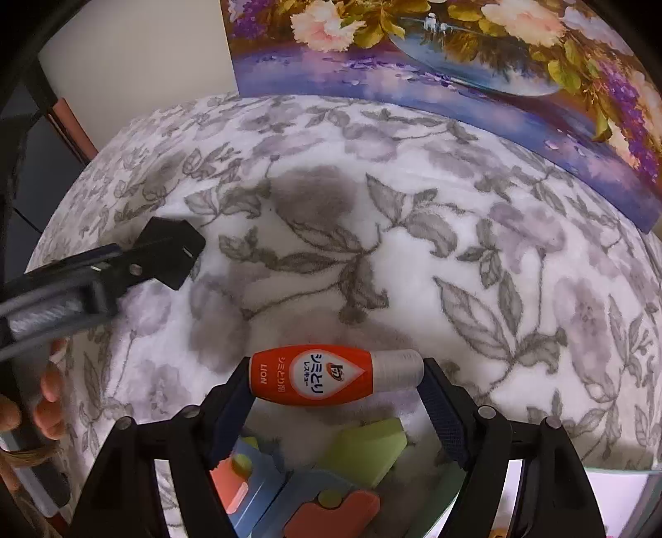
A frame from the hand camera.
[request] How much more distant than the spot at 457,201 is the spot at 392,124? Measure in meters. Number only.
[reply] 0.043
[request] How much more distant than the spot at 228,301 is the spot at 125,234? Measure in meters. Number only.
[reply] 0.035
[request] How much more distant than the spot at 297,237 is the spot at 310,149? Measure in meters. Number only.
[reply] 0.035
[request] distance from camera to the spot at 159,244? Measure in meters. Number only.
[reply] 0.126
